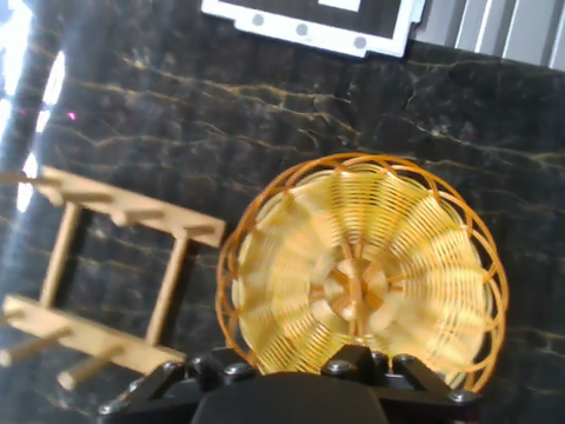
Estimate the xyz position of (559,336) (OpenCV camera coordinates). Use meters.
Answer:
(0.225, 0.101, 0.428)

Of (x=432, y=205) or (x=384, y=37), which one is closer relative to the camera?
(x=432, y=205)

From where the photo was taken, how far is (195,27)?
0.45 metres

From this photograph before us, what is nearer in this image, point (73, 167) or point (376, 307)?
point (376, 307)

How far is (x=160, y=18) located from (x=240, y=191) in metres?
0.16

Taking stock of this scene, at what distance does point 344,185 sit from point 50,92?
26.3cm

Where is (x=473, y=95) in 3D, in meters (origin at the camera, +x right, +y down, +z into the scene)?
(0.157, -0.095, 0.433)

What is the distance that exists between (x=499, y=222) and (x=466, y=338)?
0.331ft

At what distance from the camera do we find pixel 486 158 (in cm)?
43.2

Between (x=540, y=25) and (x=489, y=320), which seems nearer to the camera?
(x=489, y=320)

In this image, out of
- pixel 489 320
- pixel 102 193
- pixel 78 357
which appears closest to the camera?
pixel 489 320

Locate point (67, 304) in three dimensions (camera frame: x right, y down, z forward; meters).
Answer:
(-0.182, 0.078, 0.458)

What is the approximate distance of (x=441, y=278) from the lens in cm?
40.8

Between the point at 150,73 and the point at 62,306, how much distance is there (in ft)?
0.69

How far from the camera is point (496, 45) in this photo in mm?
434

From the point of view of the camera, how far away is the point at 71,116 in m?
0.46

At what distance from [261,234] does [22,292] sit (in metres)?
0.21

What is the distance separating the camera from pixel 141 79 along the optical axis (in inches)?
17.88

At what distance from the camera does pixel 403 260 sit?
41.8cm

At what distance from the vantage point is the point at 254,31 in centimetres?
44.3

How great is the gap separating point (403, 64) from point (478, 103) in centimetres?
6.9

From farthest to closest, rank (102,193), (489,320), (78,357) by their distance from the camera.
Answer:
(78,357) → (102,193) → (489,320)

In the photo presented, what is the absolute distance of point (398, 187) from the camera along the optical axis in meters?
0.41
